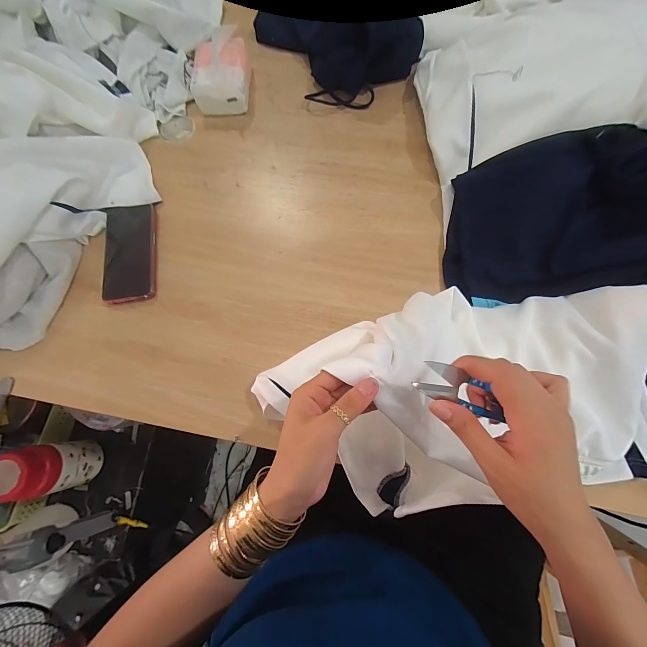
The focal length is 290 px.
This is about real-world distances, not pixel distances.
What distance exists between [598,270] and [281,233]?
424 millimetres

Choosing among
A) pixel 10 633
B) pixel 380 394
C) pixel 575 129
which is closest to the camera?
pixel 380 394

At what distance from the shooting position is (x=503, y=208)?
395 mm

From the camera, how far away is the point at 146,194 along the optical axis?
1.583 feet

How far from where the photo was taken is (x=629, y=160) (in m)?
0.323

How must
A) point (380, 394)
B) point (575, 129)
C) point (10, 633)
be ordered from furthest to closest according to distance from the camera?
point (10, 633) > point (575, 129) > point (380, 394)

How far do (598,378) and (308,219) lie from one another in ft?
1.403

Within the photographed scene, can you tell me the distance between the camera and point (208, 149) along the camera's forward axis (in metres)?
0.525

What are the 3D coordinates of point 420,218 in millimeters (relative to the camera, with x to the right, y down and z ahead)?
(153, -166, 462)

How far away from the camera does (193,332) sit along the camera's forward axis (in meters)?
0.432

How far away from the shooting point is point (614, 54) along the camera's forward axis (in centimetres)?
38.4

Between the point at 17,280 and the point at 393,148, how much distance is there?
0.609m

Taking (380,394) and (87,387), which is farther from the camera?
(87,387)

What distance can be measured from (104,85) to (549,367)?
0.789 m

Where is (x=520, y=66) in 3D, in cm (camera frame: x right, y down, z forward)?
(27.5, -35.8, 40.8)

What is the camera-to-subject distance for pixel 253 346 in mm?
413

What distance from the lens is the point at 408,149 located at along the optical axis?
50.2 centimetres

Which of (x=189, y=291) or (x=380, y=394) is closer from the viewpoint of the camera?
(x=380, y=394)

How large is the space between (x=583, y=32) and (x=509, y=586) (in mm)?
724

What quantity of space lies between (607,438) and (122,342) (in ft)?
2.015

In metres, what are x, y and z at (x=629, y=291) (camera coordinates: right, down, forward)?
(0.338, -0.036, 0.323)

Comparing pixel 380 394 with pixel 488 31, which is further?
pixel 488 31

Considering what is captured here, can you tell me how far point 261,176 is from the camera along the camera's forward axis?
0.501 metres
